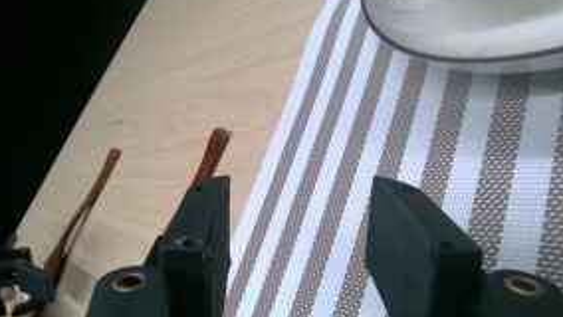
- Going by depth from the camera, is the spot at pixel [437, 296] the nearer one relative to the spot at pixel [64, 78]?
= yes
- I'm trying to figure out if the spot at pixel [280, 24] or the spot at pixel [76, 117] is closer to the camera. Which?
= spot at pixel [280, 24]
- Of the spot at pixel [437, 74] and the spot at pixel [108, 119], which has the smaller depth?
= spot at pixel [437, 74]
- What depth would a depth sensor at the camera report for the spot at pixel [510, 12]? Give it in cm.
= 17.9
